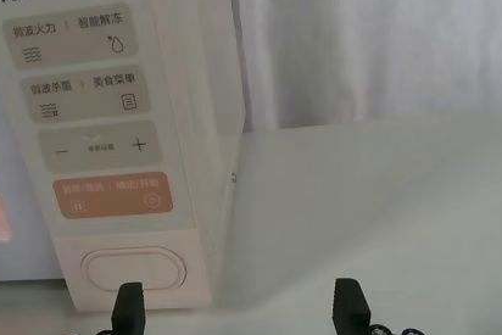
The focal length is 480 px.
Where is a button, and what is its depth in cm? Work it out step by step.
Position in the image: (159, 267)
Endpoints: (82, 270), (184, 267)
Size in pixels = √((184 − 82)² + (270 − 267)²) = 102 px
Actual size ≈ 5.6 cm
Distance = focal length × actual size / size in pixels = 480 × 5.6 / 102 = 26.4 cm
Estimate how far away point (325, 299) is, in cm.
27.4
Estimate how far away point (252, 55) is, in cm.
54.8
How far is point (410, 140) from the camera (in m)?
0.434
